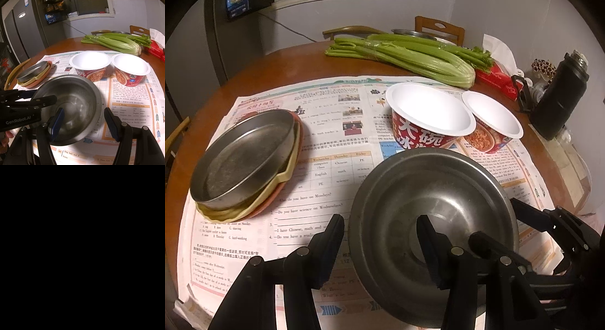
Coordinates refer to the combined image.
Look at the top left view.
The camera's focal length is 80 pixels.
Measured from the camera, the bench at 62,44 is 58.0 cm away.
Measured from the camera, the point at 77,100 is 15.7 cm away.
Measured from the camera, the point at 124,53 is 30.3 cm away.
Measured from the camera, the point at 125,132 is 5.4 cm away.
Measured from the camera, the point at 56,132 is 6.7 cm away.
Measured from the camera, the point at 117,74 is 18.1 cm away.
